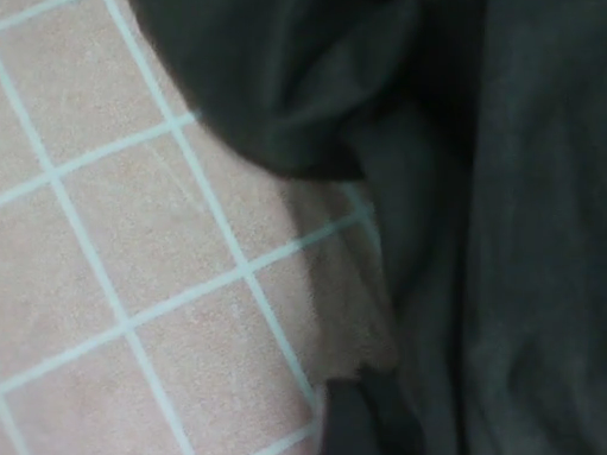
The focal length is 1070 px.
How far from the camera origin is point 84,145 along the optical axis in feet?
0.993

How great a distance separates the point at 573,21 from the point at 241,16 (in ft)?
0.324

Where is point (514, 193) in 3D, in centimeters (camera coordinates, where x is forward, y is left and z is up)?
(25.6, -4.9, 0.8)

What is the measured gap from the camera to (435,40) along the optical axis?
300 mm

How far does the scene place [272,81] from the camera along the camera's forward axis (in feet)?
1.007

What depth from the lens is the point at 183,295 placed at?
0.979ft

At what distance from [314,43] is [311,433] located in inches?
4.38

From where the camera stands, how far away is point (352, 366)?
1.000 ft

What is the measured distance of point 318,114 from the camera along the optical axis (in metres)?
0.305

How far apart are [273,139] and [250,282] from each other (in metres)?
0.042

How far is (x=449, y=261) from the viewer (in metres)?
0.273

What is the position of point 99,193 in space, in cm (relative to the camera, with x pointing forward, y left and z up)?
(30.0, 5.8, 1.0)

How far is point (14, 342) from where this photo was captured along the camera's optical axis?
285 mm

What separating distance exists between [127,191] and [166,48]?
0.046 meters

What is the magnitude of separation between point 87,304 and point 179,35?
3.33 inches

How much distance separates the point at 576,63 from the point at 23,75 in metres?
0.151

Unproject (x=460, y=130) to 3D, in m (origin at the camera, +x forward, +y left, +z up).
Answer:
(0.297, -0.043, 0.027)

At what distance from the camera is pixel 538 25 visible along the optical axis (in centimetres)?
26.6
